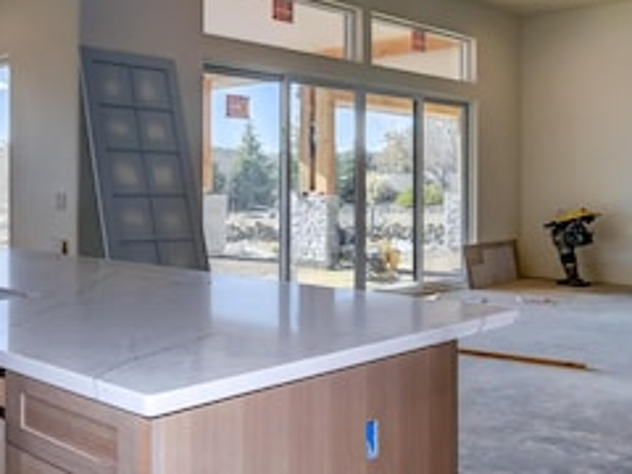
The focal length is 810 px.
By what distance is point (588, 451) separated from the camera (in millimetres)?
4030

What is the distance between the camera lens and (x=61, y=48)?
5644 mm

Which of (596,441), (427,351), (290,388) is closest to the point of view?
(290,388)

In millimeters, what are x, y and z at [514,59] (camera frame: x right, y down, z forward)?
(2490, -2287, 10327)

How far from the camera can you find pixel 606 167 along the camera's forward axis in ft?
32.5

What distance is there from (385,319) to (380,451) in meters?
0.34

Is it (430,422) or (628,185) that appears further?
(628,185)

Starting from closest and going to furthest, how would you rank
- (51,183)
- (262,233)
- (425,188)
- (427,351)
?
(427,351) < (51,183) < (262,233) < (425,188)

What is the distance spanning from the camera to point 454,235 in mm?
9675

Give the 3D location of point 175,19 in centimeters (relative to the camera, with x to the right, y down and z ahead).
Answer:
(-112, -172, 612)

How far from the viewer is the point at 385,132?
8499mm

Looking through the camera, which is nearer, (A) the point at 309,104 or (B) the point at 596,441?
(B) the point at 596,441

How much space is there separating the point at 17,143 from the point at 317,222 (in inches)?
112

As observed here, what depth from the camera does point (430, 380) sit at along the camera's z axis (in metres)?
2.18

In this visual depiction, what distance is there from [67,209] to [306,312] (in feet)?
12.6

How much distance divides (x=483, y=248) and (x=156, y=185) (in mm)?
5013

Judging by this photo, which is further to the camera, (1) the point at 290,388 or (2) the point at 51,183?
(2) the point at 51,183

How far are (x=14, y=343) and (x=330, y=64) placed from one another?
6118mm

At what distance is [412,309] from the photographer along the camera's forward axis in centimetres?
234

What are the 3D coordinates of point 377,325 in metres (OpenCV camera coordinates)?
(0.15, 0.22, 2.11)

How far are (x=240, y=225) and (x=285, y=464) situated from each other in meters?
5.25

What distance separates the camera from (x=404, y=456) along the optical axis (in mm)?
2100

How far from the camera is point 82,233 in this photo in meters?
5.66
